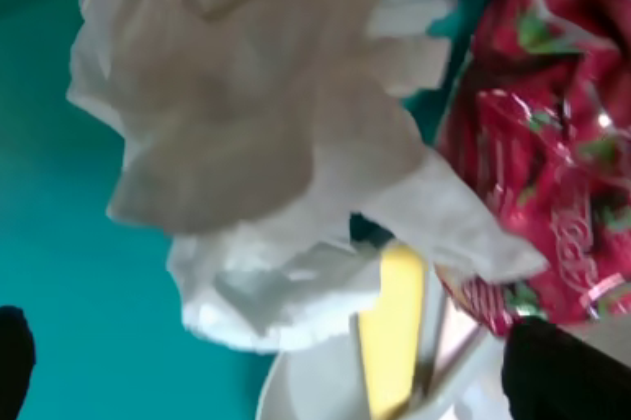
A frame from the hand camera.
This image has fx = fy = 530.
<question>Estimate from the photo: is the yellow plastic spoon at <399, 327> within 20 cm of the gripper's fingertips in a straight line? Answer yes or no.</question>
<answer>Yes</answer>
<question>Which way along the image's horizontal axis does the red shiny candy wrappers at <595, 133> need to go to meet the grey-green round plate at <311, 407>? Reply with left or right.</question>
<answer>Left</answer>
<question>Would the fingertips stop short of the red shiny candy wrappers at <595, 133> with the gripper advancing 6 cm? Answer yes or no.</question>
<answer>No</answer>
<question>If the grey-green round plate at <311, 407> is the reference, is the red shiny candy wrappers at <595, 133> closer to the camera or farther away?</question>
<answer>Closer</answer>
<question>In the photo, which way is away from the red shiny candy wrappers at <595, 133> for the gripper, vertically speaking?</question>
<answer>Down</answer>
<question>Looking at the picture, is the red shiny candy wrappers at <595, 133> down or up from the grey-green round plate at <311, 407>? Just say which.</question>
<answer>Up</answer>
